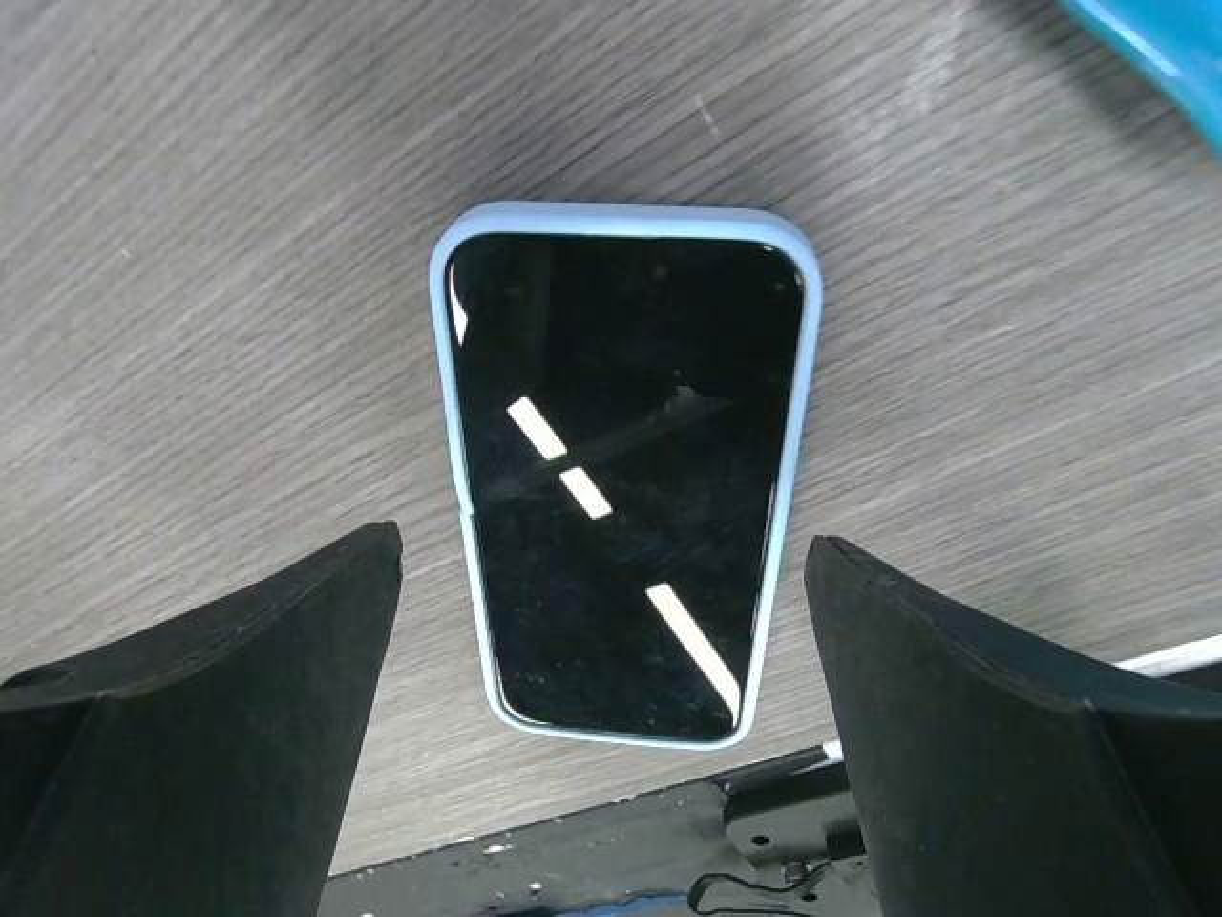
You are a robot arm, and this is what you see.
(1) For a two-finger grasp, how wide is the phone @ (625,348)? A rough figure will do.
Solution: 8 centimetres.
